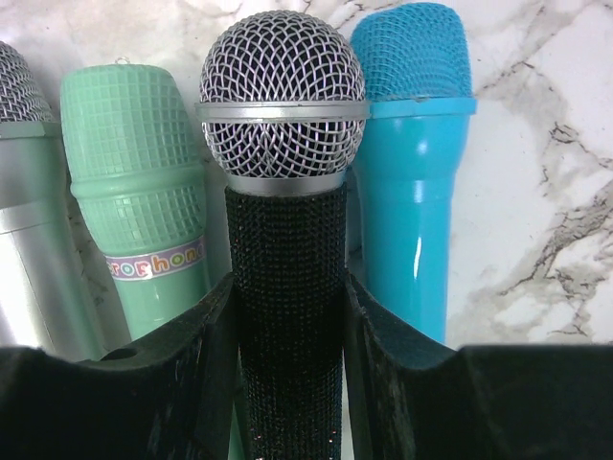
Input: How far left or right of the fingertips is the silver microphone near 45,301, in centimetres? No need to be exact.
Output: The lateral shift required before the jaws line up with the silver microphone near 45,301 is 9 centimetres left.
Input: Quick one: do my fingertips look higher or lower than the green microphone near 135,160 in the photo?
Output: The fingertips are lower in the photo.
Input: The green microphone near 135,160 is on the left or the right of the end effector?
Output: The green microphone near 135,160 lies to the gripper's left.
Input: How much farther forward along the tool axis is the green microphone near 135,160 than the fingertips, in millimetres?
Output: Along the gripper's pointing direction, the green microphone near 135,160 lies ahead of the fingertips by 14 millimetres.
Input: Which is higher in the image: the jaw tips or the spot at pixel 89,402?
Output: In the image, the jaw tips appear higher than the spot at pixel 89,402.
